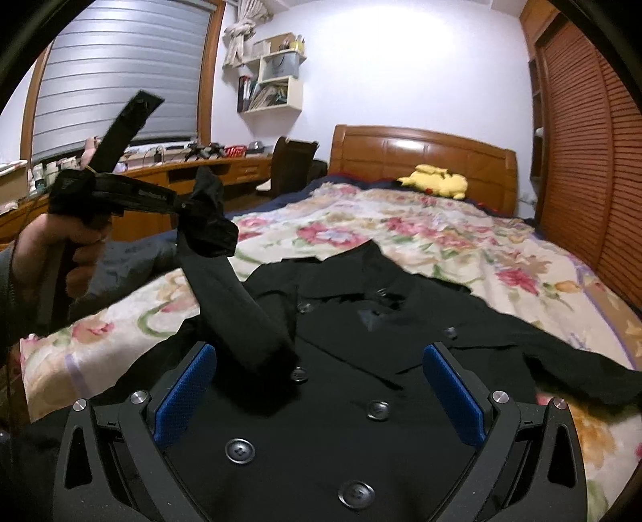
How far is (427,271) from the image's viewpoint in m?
0.505

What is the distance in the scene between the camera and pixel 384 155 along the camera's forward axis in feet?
5.197

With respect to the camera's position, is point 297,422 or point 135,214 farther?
point 135,214

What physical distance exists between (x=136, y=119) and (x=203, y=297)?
0.182 meters

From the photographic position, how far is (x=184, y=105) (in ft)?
4.420

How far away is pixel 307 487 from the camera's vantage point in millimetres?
123

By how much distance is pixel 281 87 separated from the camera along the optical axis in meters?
1.591

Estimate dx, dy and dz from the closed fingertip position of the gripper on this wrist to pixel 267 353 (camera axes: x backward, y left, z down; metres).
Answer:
(-0.080, 0.049, 0.034)

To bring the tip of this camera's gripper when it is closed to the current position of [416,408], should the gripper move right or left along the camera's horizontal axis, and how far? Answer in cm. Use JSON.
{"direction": "right", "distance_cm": 8.4}

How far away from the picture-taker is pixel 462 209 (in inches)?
47.16

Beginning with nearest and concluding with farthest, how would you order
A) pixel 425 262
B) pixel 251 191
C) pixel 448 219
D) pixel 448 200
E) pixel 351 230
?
pixel 425 262 → pixel 351 230 → pixel 448 219 → pixel 448 200 → pixel 251 191

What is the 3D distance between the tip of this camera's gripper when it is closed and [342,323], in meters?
0.198

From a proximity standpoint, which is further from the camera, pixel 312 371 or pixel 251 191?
pixel 251 191

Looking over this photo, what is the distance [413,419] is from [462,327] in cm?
16.9

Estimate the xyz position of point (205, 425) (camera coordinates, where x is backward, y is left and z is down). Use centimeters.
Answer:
(-16.5, 9.5, 12.6)

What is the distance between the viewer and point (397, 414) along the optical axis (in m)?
0.189

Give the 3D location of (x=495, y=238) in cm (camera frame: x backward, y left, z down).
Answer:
(-79.4, -65.6, -12.9)

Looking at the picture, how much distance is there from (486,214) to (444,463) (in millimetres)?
1430

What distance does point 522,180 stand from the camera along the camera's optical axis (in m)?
1.260

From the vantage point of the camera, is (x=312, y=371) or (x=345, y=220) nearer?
(x=312, y=371)

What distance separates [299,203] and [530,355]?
109.1cm

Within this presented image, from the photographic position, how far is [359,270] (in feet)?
1.480

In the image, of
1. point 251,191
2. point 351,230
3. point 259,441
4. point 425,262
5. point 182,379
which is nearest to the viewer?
point 182,379

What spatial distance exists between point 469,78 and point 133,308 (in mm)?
2071

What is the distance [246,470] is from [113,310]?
346mm

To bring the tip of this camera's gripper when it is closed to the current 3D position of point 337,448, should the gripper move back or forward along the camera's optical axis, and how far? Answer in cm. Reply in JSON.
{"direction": "forward", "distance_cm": 2.9}

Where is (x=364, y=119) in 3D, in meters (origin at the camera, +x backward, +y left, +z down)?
(-1.585, -0.305, -1.106)
